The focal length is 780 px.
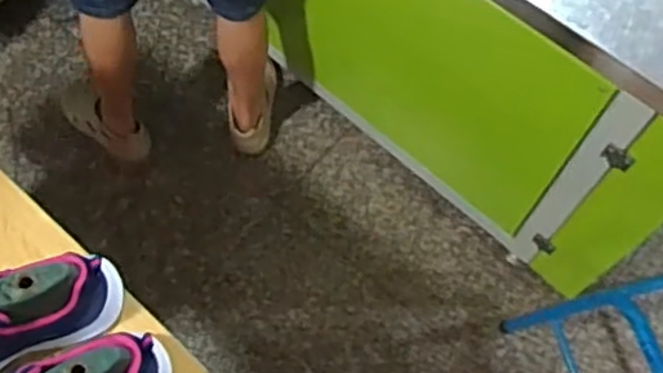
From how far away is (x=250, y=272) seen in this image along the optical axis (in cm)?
154.1

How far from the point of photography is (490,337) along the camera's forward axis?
150.5 cm

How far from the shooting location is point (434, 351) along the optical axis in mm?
1493

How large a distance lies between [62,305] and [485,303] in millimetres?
1024

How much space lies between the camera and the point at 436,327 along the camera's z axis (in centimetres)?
151.4

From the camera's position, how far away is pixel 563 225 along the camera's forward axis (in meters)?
1.354

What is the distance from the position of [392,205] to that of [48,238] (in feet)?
3.111

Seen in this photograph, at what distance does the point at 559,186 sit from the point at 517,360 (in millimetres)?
366

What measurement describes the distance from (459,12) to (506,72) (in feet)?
0.478

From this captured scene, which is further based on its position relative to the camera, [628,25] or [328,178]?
[328,178]

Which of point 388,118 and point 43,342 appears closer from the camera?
point 43,342

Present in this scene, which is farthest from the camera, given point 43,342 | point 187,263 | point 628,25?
point 187,263

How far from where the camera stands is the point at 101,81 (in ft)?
4.522

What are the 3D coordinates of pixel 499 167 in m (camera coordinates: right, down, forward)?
(0.333, -0.038, 1.576)

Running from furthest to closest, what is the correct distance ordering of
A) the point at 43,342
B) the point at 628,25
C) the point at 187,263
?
the point at 187,263 > the point at 628,25 > the point at 43,342

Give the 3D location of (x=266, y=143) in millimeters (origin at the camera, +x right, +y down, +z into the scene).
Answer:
(-142, -91, 1658)

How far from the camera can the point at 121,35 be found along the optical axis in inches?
52.73

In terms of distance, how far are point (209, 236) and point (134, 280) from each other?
0.185m

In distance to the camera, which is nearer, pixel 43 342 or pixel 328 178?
pixel 43 342

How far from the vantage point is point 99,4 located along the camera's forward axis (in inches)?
48.81

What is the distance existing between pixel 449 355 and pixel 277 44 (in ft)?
2.345

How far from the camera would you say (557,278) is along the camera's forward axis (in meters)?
1.445

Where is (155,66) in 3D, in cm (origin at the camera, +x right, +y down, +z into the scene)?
(-39.6, -26.8, 171.3)
